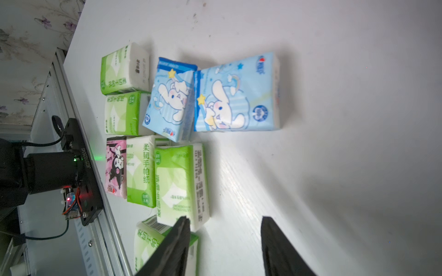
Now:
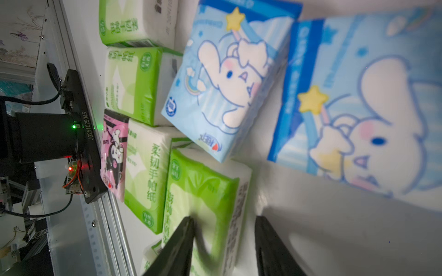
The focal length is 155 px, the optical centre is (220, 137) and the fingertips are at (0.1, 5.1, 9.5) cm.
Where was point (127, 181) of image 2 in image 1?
[128, 180]
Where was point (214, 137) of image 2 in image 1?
[170, 128]
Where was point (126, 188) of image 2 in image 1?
[127, 186]
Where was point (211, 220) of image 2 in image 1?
[182, 174]
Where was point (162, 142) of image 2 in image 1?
[149, 141]
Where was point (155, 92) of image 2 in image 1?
[138, 115]
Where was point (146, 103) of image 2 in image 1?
[133, 122]
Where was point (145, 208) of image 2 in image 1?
[143, 190]
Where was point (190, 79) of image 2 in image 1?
[155, 102]
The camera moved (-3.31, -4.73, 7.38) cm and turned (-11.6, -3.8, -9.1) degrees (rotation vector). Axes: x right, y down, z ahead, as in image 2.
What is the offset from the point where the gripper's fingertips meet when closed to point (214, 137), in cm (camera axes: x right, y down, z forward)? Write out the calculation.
Same point in image 1: (170, 128)
Lens distortion: small
With the camera's turn undone = (170, 128) rotated by (11.6, 3.8, 9.1) degrees = (184, 89)
Parallax in y = 89 - 137 = -48 px
Pixels from centre = 89 - 137 = -48 px
Depth = (focal length × move down - pixels from centre × move ahead) / parallax = (155 × (-4.73) - (-48) × 7.38) / (-48) = (-733.15 - (-354.24)) / (-48) = -378.91 / (-48) = 7.9 cm
Right of the camera = (x - centre x) × depth / focal length = (214 - 220) × 7.9 / 155 = -0.3 cm
Down from the camera = (y - centre y) × depth / focal length = (137 - 137) × 7.9 / 155 = 0.0 cm
Offset = (right, down, depth) - fingertips = (-0.3, 0.0, 7.9) - (0.1, 5.1, 9.5) = (-0.4, -5.1, -1.6) cm
Between the fingers? no
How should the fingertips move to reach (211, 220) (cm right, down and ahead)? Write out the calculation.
Same point in image 1: (182, 174)
Lens distortion: small
With the camera's turn undone = (182, 174) rotated by (11.6, 3.8, 9.1) degrees = (191, 136)
Parallax in y = 136 - 220 = -84 px
Pixels from centre = 136 - 137 = -1 px
Depth = (focal length × move down - pixels from centre × move ahead) / parallax = (155 × (-4.73) - (-1) × 7.38) / (-84) = (-733.15 - (-7.38)) / (-84) = -725.77 / (-84) = 8.6 cm
Right of the camera ≈ -0.5 cm
Down from the camera ≈ 4.3 cm
Offset = (right, down, depth) - fingertips = (-0.5, 4.3, 8.6) - (0.1, 5.1, 9.5) = (-0.6, -0.8, -0.9) cm
Between the fingers? maybe
